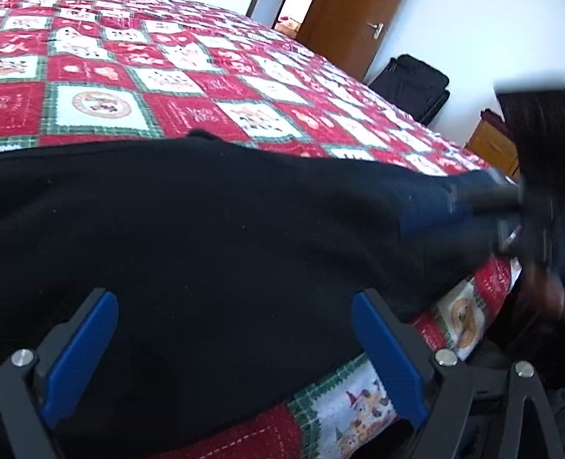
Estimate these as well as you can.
Operator: Of the red-and-white patchwork quilt at [87, 81] and the black bag at [411, 86], which is a longer way from the camera?
Robot: the black bag
Operator: camera to the low wooden cabinet at [494, 147] longer than camera to the open brown door at [360, 4]? (yes/no)
Robot: no
Operator: What's the camera's distance to the point at [28, 347]? Report lengths in metres.
Robot: 0.08m
Operator: What's the distance to the point at [321, 127] from the camera position? Report lengths in metres.
Robot: 0.39m
Operator: What's the distance between the low wooden cabinet at [494, 147] and the open brown door at [360, 4]? Report lengths in metres.
Robot: 1.84m
Operator: The point at [472, 29] further away than the point at [364, 65]? (yes/no)
Robot: no
Operator: How far do you reckon the black bag at [411, 86] is from the red-and-white patchwork quilt at [87, 81]? Report lengths in metres.
Robot: 2.49m
Operator: Which one is closer to the lens, the point at [482, 66] or the point at [95, 36], in this image?
Robot: the point at [95, 36]
